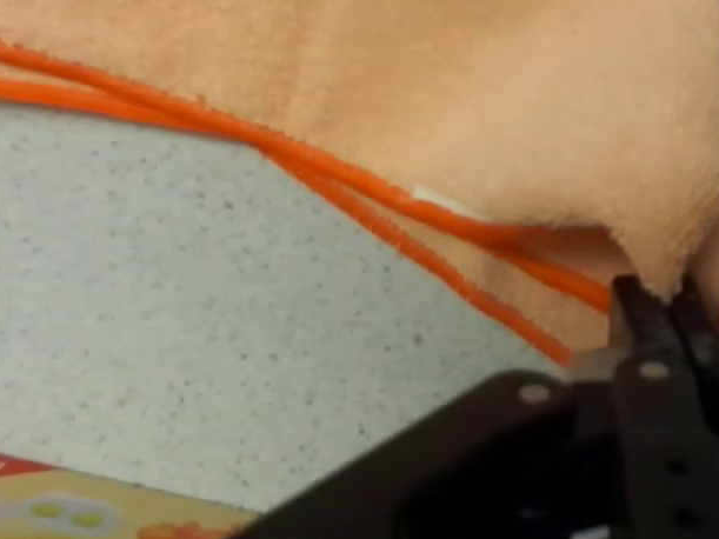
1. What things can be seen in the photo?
Peach fabric with orange edging, dark gripper, speckled surface, part of a colourful printed item
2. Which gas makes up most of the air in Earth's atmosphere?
Nitrogen
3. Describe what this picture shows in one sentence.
A dark gripper pinches a soft, peach-coloured fabric with bright orange edging, above a pale speckled surface.
4. Which is closest to the camera between the point at column 426, row 458 and the point near column 343, row 15?
the point at column 426, row 458
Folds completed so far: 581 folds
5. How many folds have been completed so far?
581 folds
